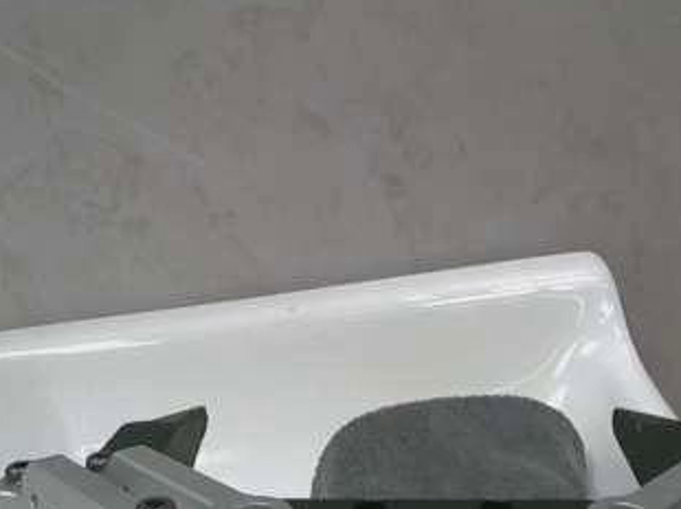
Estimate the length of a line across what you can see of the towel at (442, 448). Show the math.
True size ≈ 8.1 cm
Endpoints: (324, 448), (583, 448)
Apparent size = 583 - 324 = 259 px
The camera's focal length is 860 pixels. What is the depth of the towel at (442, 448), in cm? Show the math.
Depth = focal length · true size / apparent size = 860 · 8.1 / 259 = 26.9 cm
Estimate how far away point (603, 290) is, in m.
0.330
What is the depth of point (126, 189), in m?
0.329
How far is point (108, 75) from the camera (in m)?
0.315
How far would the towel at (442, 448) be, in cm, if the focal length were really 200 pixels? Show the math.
Depth = focal length · true size / apparent size = 200 · 8.1 / 259 = 6.3 cm
